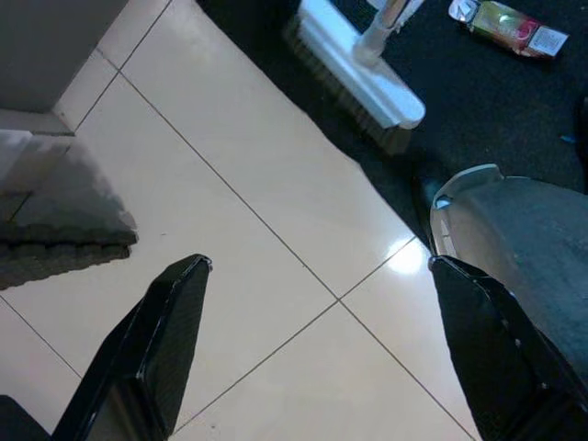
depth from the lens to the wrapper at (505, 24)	50 centimetres
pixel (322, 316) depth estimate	66 centimetres
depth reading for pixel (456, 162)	54 centimetres
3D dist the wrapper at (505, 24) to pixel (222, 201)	50 centimetres
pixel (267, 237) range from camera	65 centimetres
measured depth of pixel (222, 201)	65 centimetres
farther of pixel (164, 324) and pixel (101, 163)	pixel (101, 163)
